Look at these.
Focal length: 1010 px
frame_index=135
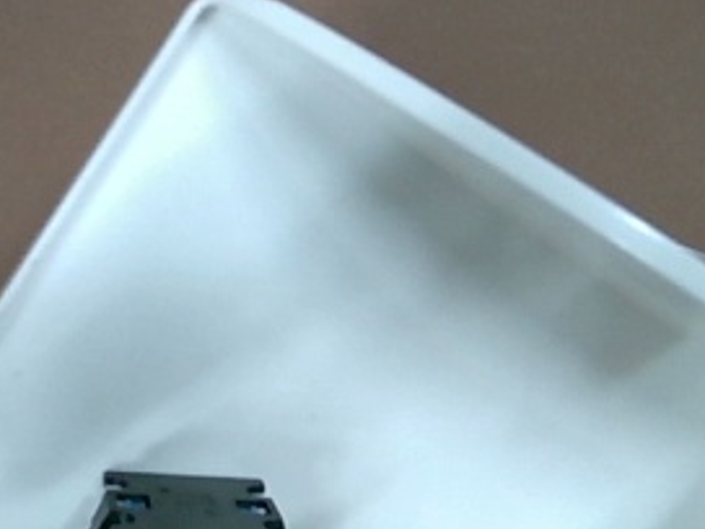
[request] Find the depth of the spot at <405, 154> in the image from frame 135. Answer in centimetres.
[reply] Around 19.5 centimetres
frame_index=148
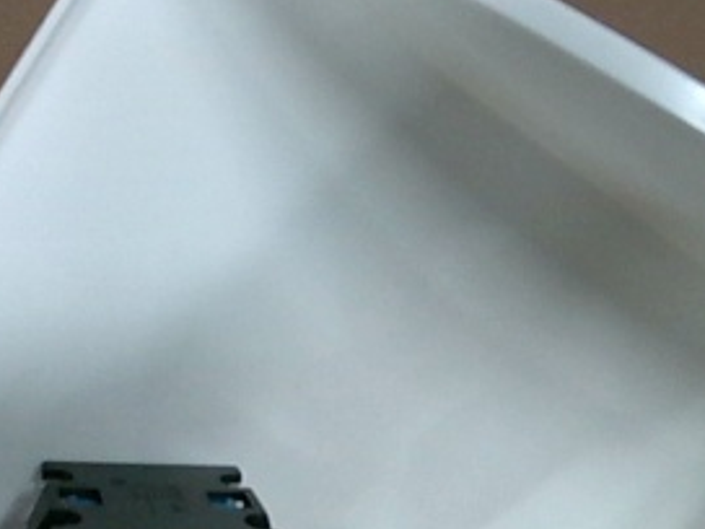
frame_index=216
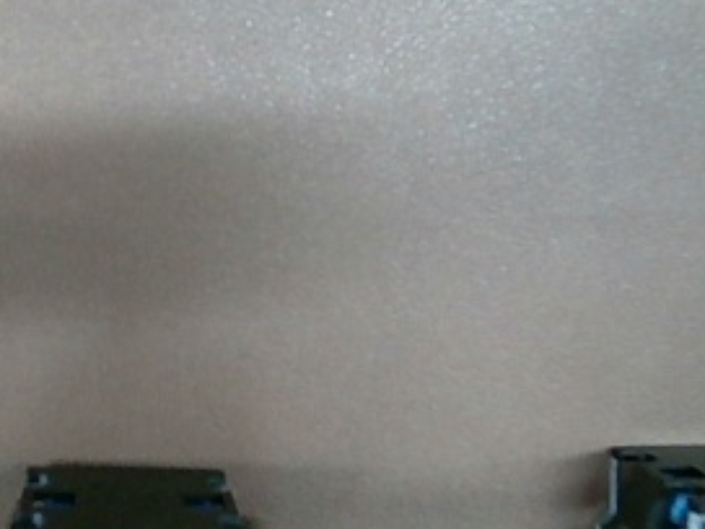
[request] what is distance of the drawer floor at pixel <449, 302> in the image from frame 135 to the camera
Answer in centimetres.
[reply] Around 20.7 centimetres
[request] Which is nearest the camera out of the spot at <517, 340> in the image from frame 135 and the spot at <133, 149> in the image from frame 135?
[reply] The spot at <133, 149> in the image from frame 135
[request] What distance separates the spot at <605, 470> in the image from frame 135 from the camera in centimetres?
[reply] Around 22.1 centimetres
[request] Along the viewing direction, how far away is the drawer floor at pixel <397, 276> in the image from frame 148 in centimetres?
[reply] Around 17.4 centimetres
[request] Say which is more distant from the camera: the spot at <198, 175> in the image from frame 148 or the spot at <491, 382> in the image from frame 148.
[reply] The spot at <491, 382> in the image from frame 148
